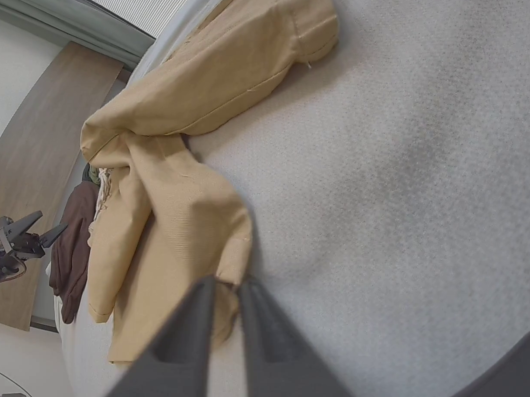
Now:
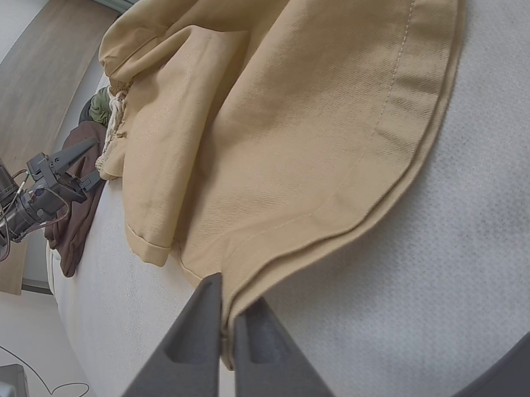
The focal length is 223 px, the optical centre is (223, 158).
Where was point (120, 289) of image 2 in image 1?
[97, 343]
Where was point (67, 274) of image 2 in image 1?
[66, 320]
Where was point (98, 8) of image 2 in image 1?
[105, 60]
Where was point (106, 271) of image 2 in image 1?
[91, 325]
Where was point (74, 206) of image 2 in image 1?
[73, 260]
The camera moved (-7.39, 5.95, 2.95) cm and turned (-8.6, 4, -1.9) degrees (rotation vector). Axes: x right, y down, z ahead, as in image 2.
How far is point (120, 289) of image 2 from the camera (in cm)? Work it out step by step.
In image 1: (97, 343)
Lens distortion: too large to triangulate
Depth by eye ≈ 19.3 cm
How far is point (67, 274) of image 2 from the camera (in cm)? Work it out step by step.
In image 1: (66, 320)
Lens distortion: too large to triangulate
Depth by eye ≈ 32.7 cm
